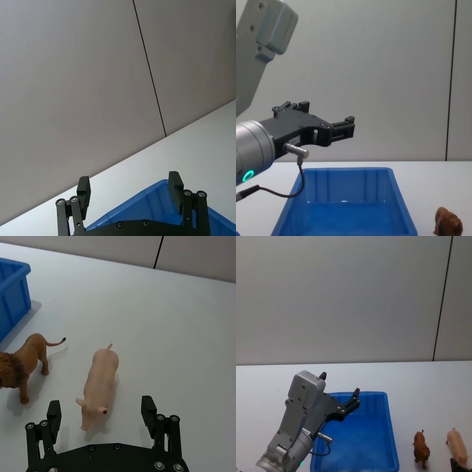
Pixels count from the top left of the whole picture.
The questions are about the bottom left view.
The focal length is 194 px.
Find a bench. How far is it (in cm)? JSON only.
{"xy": [185, 334], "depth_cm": 32.0}
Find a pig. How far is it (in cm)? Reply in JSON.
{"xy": [101, 380], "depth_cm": 19.7}
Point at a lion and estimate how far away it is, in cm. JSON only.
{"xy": [20, 364], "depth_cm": 18.6}
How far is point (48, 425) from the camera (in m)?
0.14
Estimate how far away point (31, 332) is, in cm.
30.2
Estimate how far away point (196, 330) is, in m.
0.33
